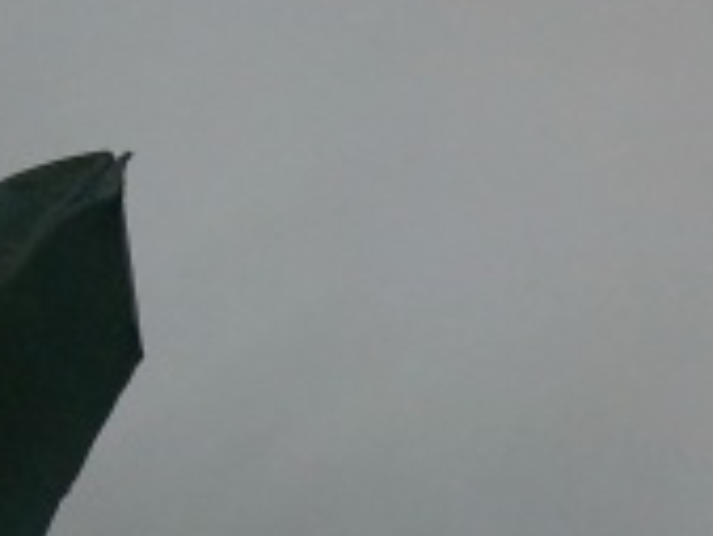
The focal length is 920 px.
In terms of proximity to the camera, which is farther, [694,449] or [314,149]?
[314,149]

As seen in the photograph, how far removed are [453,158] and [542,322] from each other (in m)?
0.060

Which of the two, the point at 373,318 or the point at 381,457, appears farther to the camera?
the point at 373,318

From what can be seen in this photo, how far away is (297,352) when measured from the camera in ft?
0.677

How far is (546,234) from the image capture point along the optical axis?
231 mm

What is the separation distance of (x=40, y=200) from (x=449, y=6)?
0.773 feet

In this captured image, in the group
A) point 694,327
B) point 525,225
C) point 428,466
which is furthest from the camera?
point 525,225

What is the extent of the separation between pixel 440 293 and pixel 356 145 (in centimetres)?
5.7

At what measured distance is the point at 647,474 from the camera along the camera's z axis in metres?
0.185

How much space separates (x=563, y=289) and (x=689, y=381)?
37 millimetres

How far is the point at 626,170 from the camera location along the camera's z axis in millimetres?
248

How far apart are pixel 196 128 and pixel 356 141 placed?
0.045 metres

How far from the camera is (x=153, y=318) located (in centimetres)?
21.3

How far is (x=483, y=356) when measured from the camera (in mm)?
205

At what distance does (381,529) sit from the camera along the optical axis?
17.7 centimetres

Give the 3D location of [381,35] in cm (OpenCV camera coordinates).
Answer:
(0.9, -7.4, 29.0)

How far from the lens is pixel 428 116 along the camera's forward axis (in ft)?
0.863

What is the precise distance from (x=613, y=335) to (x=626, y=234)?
3.4 centimetres

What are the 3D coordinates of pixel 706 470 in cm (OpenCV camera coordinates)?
(7.3, 4.2, 18.6)

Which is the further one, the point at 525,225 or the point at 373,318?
the point at 525,225

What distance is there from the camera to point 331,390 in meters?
0.199

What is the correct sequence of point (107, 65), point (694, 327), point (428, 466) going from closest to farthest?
1. point (428, 466)
2. point (694, 327)
3. point (107, 65)

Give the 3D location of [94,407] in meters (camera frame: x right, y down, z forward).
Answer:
(-0.026, 0.014, 0.093)
